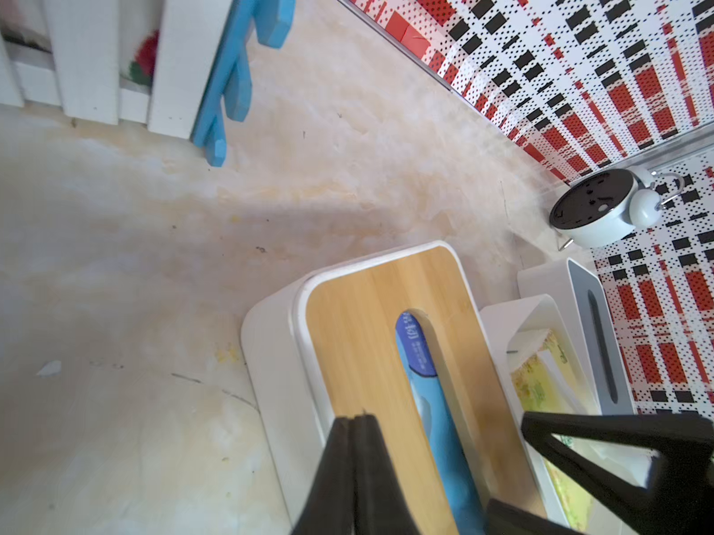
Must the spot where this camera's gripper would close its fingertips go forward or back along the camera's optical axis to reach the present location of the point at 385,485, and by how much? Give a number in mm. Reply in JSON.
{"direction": "back", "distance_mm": 29}

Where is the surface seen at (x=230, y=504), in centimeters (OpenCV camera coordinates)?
(-5.9, 10.2, 13.9)

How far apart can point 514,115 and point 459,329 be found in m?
0.503

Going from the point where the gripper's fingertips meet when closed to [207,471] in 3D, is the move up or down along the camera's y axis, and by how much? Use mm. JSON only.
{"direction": "down", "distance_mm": 37}

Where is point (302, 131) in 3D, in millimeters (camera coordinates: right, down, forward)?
(-41, -95, 224)

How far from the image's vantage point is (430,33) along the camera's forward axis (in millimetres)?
401

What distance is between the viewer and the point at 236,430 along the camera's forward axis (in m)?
0.148

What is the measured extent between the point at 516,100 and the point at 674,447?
50.8cm

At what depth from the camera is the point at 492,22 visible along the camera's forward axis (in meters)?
0.394

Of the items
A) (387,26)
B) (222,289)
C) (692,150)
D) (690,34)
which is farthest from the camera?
(692,150)

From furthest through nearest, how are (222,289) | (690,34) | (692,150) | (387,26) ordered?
(692,150), (690,34), (387,26), (222,289)

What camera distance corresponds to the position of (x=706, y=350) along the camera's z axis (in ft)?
1.801

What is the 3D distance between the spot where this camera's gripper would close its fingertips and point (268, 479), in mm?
86

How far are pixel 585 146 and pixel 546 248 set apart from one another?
0.275m

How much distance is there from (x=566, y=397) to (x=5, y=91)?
13.98 inches

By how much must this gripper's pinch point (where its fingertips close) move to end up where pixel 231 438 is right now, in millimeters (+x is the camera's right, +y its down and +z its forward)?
(-59, 28, 50)

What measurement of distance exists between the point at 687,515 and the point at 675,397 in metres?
0.616

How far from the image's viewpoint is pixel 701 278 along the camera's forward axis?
0.565 meters

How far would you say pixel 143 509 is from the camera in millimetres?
120

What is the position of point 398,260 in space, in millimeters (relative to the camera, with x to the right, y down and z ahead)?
(22, -4, 160)

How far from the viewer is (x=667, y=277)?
599mm

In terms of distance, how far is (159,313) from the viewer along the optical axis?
140 mm

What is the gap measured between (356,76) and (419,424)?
0.922 ft

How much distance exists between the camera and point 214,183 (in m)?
0.172

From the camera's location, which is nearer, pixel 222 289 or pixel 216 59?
pixel 216 59

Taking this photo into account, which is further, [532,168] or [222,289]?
[532,168]

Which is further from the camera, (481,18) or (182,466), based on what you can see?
(481,18)
